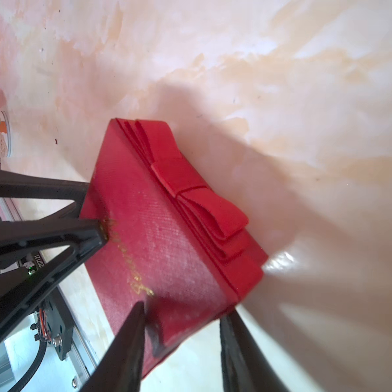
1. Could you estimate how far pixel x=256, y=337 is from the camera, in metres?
Approximately 0.103 m.
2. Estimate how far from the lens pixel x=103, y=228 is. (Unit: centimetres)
11.1 cm from the camera.
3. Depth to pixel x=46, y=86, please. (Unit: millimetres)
Maybe 221 mm.
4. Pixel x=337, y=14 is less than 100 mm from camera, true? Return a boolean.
True
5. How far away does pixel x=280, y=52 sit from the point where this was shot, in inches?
About 3.2 in.
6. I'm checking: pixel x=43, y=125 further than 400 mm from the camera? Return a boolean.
False
